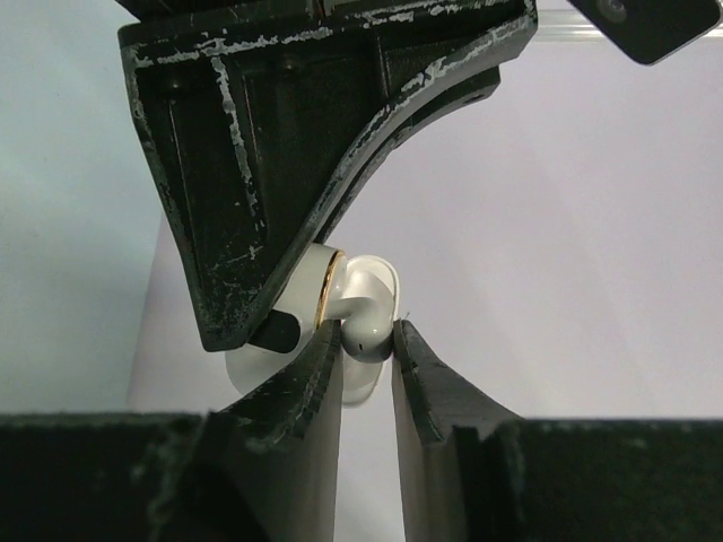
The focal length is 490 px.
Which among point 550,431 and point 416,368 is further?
point 416,368

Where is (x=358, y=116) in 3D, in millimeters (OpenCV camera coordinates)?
(-1, -40, 127)

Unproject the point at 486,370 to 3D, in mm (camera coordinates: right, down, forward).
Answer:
(160, 128, 619)

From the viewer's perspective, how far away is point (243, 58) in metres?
0.120

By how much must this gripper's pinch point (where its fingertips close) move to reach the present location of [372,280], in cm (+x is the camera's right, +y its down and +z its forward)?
(0.2, -1.5, 0.2)

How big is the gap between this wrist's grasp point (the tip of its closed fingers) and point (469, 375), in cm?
50.3

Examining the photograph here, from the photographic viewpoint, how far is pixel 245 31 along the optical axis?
0.377 feet

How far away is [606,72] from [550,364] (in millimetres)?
435

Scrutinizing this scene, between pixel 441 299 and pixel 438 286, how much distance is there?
19 mm

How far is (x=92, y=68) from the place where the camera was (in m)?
0.550

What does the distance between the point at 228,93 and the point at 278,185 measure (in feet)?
0.086

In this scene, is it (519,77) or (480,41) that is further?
(519,77)

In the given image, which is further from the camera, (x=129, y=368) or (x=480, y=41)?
(x=129, y=368)

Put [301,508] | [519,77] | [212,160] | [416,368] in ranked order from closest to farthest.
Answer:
[301,508]
[416,368]
[212,160]
[519,77]

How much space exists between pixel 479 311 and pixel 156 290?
448mm

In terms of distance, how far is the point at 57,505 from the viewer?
3.1 cm

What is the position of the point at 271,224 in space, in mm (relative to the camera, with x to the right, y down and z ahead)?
(-25, -13, 135)

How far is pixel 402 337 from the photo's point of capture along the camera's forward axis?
0.404 feet

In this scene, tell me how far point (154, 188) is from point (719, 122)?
79.3 cm

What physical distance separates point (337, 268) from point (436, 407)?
7.3 centimetres

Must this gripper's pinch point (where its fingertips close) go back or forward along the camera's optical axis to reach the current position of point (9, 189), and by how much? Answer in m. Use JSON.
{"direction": "forward", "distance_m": 0.299}

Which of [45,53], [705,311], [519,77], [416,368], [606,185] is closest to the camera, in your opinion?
[416,368]

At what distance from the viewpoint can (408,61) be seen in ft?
0.398

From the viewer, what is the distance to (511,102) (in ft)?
2.326

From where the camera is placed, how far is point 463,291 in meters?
0.648

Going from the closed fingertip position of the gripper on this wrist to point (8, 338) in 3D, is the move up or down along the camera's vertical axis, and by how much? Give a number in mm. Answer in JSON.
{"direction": "down", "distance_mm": 45}

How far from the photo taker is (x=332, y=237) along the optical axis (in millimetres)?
687
